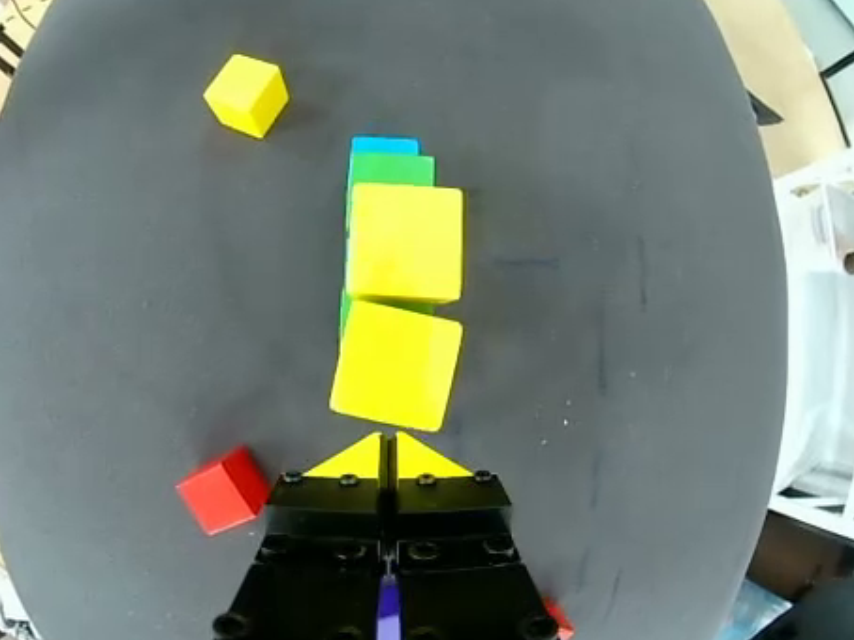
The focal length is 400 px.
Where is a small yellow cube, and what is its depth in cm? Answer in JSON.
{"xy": [405, 226], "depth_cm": 10.1}
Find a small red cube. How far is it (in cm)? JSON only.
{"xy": [226, 494], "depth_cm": 14.8}
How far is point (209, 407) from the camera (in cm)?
17.9
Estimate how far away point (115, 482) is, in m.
0.17
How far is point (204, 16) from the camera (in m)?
0.20
